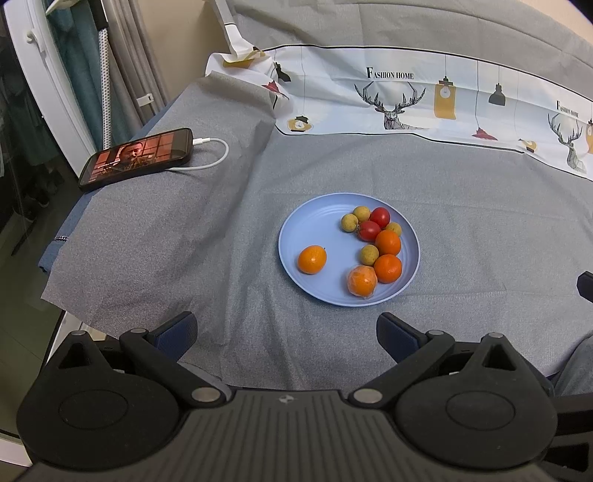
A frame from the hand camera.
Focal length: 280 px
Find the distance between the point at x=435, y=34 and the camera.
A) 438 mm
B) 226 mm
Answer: A
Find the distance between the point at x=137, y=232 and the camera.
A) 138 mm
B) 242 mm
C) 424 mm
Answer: B
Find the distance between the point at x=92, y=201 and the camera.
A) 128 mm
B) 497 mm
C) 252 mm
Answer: C
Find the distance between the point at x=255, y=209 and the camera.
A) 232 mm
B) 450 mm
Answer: B
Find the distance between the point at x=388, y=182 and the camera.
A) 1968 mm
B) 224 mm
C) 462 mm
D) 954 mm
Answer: C
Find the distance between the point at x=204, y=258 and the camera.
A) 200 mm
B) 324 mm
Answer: B
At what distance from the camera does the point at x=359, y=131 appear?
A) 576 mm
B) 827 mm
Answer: A
